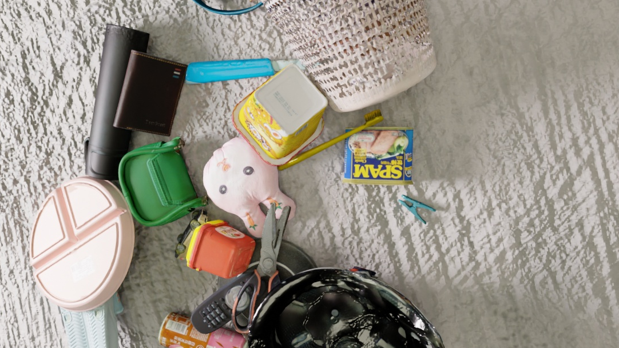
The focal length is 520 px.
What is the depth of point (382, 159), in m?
0.744
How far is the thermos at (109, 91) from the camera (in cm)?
85.2
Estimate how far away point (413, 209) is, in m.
0.785
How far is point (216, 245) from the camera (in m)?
0.782
